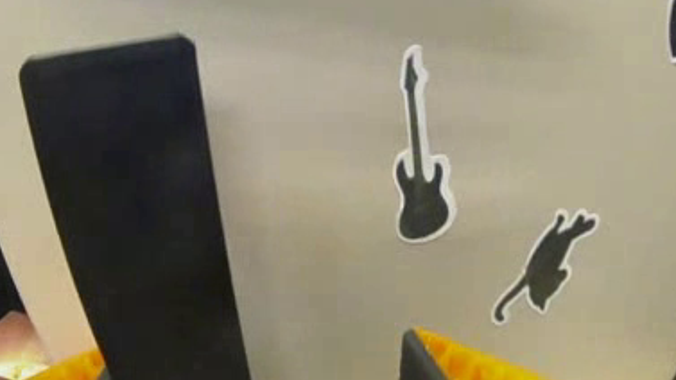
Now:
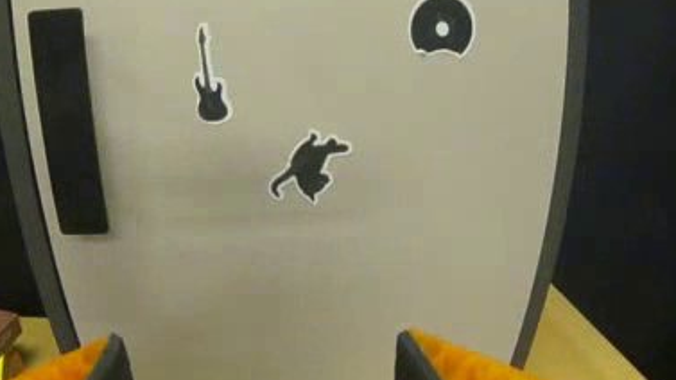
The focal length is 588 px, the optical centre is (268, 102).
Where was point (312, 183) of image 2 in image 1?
[554, 285]
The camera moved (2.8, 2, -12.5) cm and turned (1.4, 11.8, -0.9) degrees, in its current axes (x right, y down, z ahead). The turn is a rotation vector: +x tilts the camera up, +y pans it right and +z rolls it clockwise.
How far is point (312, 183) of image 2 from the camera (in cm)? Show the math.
Same point in image 1: (554, 285)
Lens distortion: too large to triangulate
Depth by eye ≈ 28.7 cm
